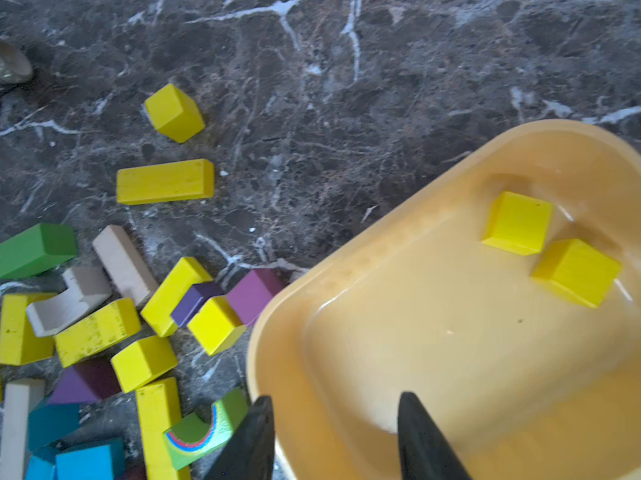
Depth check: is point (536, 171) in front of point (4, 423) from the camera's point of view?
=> yes
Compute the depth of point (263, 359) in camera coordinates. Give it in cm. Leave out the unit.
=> 19.8
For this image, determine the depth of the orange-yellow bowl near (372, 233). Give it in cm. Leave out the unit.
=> 17.8
